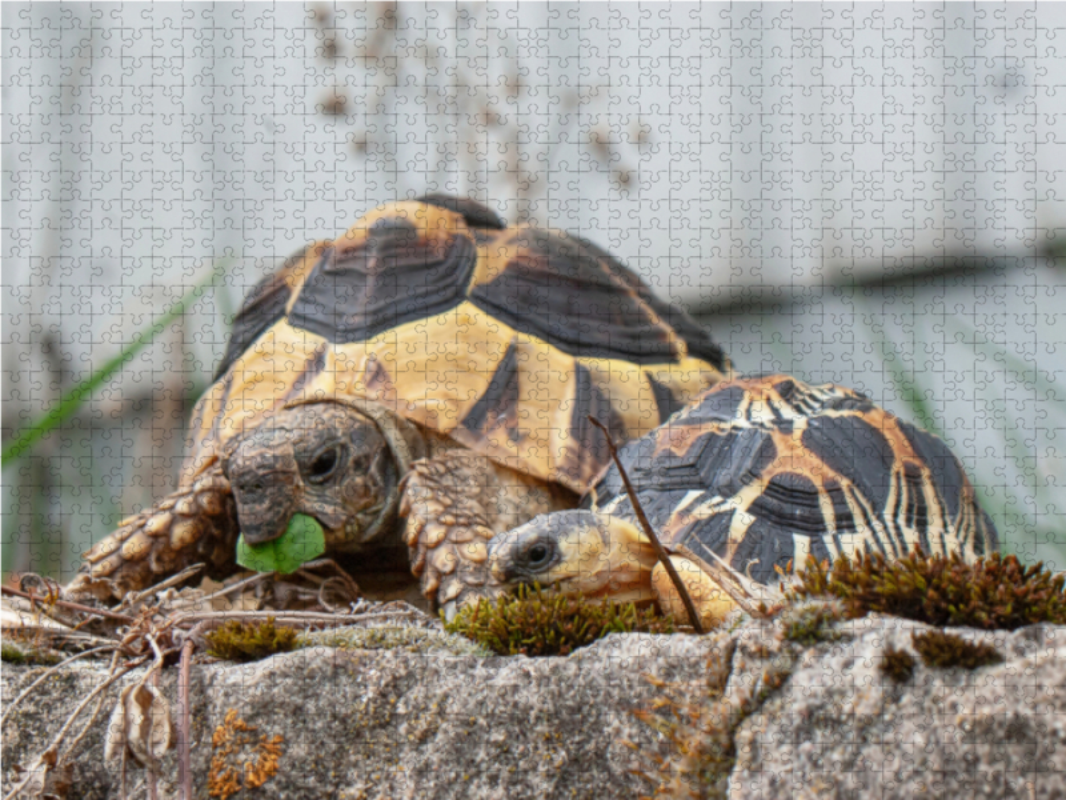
Next: overall length of the thin stick at (650, 531). Answer in a sentence.
In the real world, the longest dimension of the thin stick at (650, 531) is about 0.058m.
How far apart are the green moss clump at (549, 622) and the thin stick at (650, 531) in real space, point to point? Answer in a sentence.
The actual distance between the green moss clump at (549, 622) and the thin stick at (650, 531) is close to 0.056m.
Distance of the green moss clump at (549, 622) from the lens? Answer in a sentence.
Seen from the camera, the green moss clump at (549, 622) lies at a depth of 0.386m.
